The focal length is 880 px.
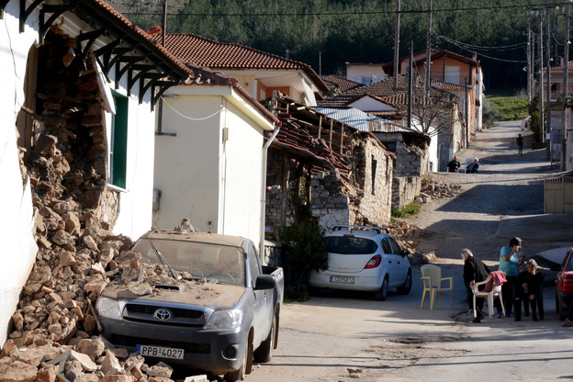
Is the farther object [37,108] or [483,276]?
[483,276]

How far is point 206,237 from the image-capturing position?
11.5m

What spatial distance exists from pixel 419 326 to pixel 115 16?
8.97 meters

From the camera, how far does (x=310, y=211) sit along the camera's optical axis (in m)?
28.4

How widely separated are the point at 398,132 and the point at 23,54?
117 feet

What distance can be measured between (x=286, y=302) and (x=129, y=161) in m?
7.60

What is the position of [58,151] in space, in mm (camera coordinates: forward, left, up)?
(11943, 3130, 536)

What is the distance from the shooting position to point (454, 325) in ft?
57.2

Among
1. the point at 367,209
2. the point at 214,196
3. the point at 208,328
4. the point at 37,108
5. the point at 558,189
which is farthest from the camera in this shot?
the point at 558,189

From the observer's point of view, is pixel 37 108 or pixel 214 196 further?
pixel 214 196

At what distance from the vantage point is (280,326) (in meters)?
15.9

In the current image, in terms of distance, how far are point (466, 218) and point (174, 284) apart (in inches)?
1184

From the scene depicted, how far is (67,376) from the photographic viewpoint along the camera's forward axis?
8792 millimetres

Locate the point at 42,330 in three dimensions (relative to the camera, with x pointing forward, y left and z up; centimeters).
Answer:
(971, 272, -155)

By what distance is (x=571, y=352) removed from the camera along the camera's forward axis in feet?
42.4

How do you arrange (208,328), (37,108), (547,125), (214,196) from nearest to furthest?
(208,328) < (37,108) < (214,196) < (547,125)

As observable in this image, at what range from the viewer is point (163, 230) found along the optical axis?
11976 millimetres

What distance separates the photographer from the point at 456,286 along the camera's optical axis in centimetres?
2501

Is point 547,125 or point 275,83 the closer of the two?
point 275,83

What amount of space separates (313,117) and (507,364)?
19895 millimetres

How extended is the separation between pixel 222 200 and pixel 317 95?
120 ft

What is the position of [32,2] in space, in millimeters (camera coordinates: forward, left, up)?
(10127, 2954, 2196)

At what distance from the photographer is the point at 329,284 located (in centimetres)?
2164
